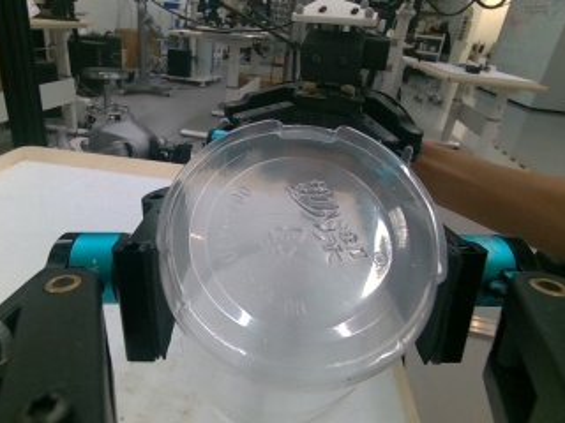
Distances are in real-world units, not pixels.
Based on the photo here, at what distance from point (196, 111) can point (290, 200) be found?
3560 mm

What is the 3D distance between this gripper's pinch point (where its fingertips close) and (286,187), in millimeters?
29

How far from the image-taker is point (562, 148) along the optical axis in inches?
155.51

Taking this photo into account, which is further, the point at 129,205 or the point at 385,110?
the point at 129,205

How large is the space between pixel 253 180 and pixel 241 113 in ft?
0.633

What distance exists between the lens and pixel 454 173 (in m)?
0.329

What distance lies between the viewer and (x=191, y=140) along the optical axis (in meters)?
2.740

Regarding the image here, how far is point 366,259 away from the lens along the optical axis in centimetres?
8.3

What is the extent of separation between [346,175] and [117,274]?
5.4 cm

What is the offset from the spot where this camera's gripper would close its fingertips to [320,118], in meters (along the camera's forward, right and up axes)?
(0.154, 0.027, 0.071)

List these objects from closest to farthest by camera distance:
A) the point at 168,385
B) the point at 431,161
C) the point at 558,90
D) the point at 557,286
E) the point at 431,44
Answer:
the point at 557,286
the point at 168,385
the point at 431,161
the point at 431,44
the point at 558,90

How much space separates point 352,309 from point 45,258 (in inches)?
14.69

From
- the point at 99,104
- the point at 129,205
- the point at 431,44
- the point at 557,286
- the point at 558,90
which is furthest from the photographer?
the point at 558,90

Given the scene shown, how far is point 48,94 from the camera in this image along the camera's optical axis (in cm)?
214.0

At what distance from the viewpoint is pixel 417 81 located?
15.426 feet

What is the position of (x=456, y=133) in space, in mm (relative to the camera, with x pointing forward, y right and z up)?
(3902, 1687, 769)

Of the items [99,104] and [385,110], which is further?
[99,104]

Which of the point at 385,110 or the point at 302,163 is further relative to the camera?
the point at 385,110

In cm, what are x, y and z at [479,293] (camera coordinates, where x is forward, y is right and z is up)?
(8.5, 4.2, -1.8)

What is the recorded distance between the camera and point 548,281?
71 millimetres

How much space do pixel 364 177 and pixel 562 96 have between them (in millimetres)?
5954

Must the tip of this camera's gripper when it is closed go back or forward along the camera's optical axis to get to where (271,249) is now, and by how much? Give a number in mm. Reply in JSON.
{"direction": "back", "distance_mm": 32}

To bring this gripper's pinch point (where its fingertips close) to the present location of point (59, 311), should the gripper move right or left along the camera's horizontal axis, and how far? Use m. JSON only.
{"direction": "left", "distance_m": 0.034}

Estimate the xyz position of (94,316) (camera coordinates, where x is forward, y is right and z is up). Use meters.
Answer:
(0.058, -0.030, -0.017)

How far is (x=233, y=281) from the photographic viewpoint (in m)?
0.079

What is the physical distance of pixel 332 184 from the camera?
0.289ft

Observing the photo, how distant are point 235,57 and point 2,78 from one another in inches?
67.36
